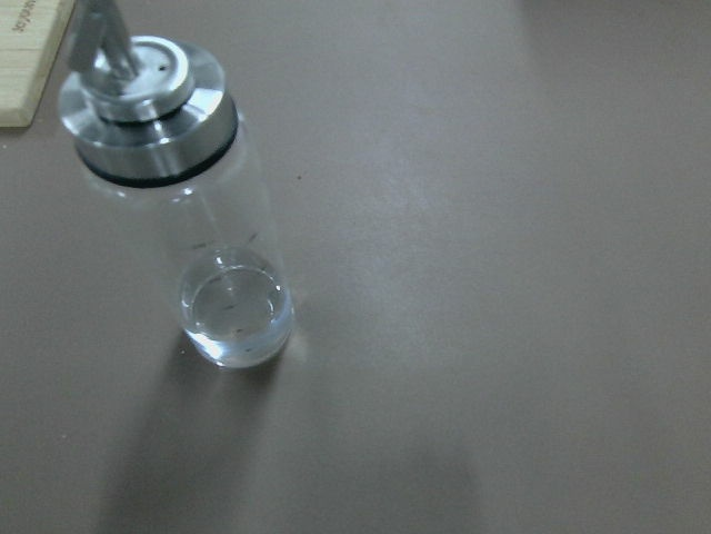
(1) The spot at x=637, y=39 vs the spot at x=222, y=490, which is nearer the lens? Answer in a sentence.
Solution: The spot at x=222, y=490 is closer.
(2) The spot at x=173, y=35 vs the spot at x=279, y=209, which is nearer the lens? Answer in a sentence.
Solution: The spot at x=279, y=209 is closer.
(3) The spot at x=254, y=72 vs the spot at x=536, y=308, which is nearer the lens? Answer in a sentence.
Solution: The spot at x=536, y=308 is closer.
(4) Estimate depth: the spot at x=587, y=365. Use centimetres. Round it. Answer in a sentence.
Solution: I'd say 29 cm.
